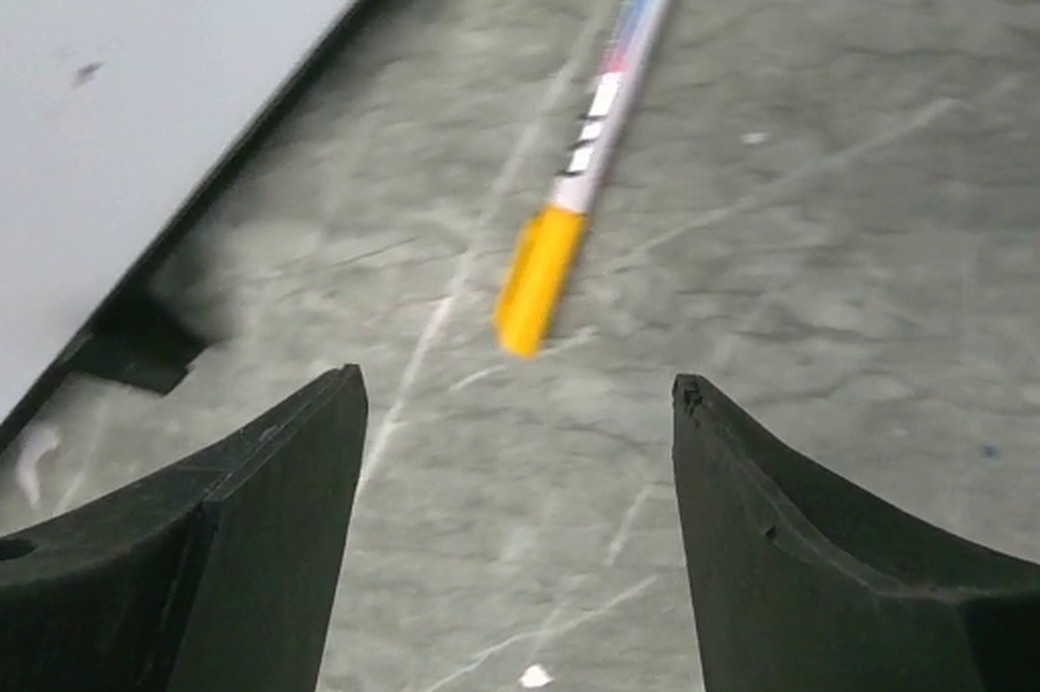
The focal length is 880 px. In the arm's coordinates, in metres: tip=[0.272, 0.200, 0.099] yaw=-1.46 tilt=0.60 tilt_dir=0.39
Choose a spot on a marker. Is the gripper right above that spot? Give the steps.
Marker: at (551, 237)
Spot straight below the gripper: (589, 253)
Gap right in the image ≈ -0.008 m
Gap up in the image ≈ 0.006 m
Image right, in the arm's axes = (cos(yaw), sin(yaw)) = (cos(-1.46), sin(-1.46)) = (0.111, -0.994)
Image up, in the arm's axes = (-sin(yaw), cos(yaw)) = (0.994, 0.111)
Move = gap right × image right + gap up × image up = -0.008 × (0.111, -0.994) + 0.006 × (0.994, 0.111) = (0.005, 0.009) m
New position = tip + move = (0.272, 0.200) + (0.005, 0.009) = (0.277, 0.209) m
Distance to move = √(0.005² + 0.009²) = 0.010 m
Lined up (within 0.02 m)? 0.010 < 0.02, so yes
